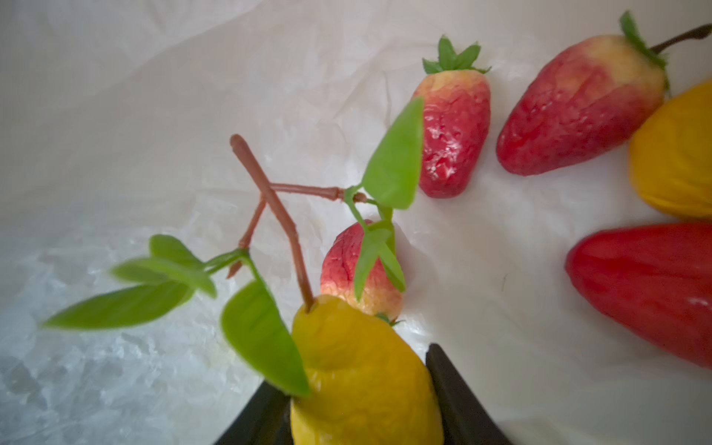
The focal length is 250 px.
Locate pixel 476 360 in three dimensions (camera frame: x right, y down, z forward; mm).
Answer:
(64, 77, 143)

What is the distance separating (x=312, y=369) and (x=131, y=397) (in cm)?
30.4

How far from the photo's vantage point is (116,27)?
325mm

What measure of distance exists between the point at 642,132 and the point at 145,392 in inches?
16.15

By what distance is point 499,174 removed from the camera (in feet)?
0.539

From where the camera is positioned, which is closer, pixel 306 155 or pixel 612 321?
pixel 612 321

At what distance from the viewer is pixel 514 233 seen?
152mm

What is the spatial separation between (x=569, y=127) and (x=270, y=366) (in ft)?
0.518

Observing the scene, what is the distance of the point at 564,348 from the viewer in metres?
0.129

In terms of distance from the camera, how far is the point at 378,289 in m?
0.138

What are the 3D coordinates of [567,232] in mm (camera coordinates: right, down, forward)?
(116, 8, 142)

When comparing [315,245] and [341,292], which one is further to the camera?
[315,245]

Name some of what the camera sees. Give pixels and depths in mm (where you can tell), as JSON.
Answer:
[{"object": "small strawberry", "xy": [347, 270]}, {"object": "brown twig", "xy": [270, 200]}, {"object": "yellow-orange pear", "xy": [678, 154]}, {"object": "plastic bag", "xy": [154, 96]}, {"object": "larger plain red fruit", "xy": [647, 288], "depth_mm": 103}, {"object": "yellow lemon", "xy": [358, 347], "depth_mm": 74}]

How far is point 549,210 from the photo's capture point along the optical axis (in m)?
0.148

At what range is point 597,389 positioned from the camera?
0.394 ft

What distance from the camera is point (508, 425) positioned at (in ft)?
0.425

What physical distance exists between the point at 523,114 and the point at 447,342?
132mm

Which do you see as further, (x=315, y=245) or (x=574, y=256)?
(x=315, y=245)
